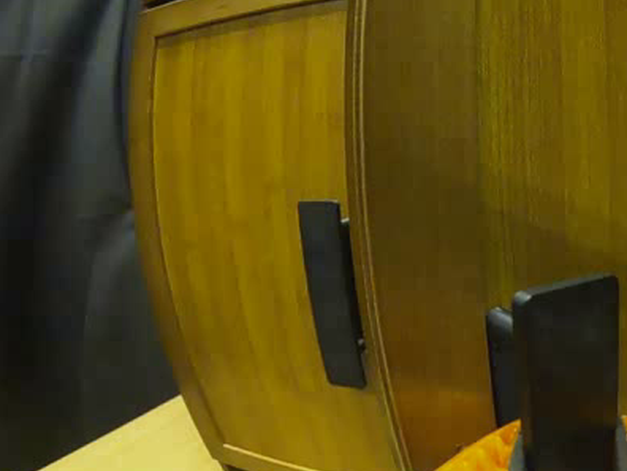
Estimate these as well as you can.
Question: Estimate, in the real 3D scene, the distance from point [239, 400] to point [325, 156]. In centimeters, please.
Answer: 30.8 centimeters

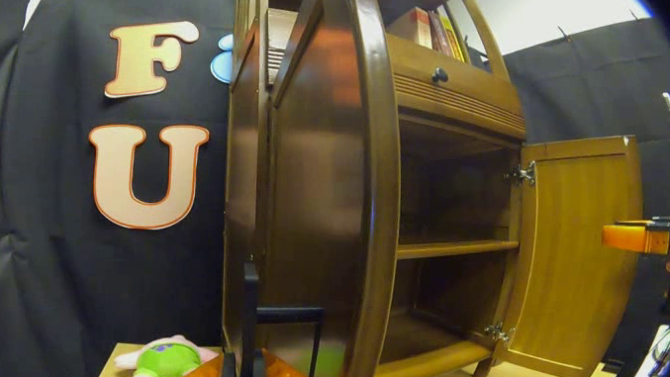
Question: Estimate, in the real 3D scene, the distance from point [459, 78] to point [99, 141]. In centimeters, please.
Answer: 88.6 centimeters

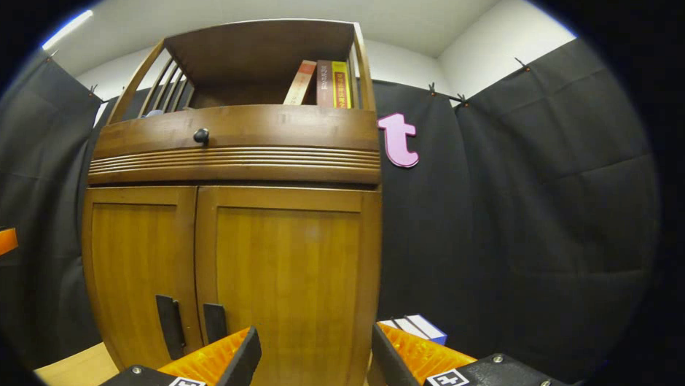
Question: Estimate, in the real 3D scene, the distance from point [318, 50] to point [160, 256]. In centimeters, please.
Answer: 81.2 centimeters

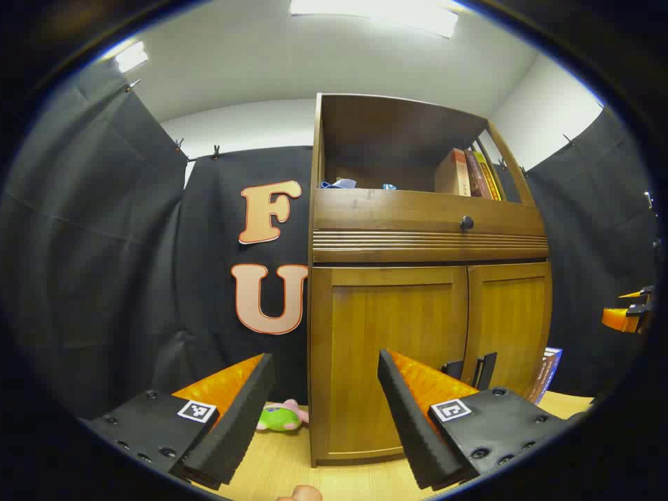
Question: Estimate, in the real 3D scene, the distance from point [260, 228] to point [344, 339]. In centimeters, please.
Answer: 72.4 centimeters

